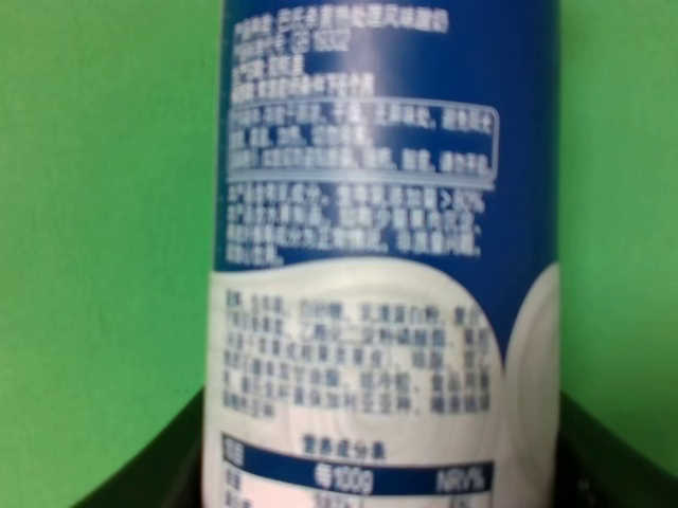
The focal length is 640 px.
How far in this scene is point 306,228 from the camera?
0.075 meters

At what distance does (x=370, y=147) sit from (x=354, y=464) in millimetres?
36

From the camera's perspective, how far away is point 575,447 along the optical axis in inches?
3.38

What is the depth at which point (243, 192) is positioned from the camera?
0.262 feet

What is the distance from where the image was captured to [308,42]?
2.97 inches

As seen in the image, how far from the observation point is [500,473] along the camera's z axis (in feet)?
0.252

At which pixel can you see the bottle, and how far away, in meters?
[387, 254], 0.073 meters

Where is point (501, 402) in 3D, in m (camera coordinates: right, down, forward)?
(0.019, 0.018, 0.077)

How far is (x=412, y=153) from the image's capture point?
73 mm

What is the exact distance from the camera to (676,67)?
0.120m

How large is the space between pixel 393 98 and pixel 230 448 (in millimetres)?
47

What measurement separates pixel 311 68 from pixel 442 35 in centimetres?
1.5

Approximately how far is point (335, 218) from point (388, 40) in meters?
0.021

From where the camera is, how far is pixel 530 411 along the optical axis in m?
0.080

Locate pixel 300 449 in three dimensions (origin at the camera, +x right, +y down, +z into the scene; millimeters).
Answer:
(-4, 23, 74)
